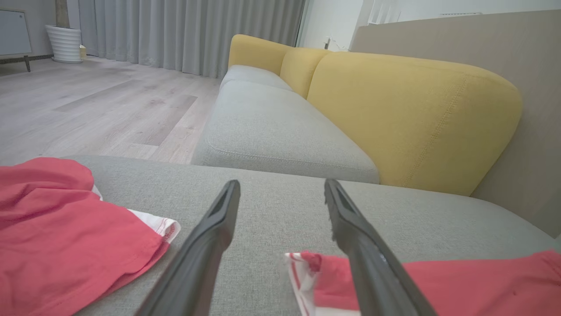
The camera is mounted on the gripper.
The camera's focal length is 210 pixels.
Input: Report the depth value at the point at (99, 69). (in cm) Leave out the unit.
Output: 235
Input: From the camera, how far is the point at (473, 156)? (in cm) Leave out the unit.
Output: 60
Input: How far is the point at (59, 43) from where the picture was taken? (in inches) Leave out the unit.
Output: 87
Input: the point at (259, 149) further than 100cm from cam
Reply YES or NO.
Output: NO
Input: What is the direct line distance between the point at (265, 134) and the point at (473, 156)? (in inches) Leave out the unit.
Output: 24
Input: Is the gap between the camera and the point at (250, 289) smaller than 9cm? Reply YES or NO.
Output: NO
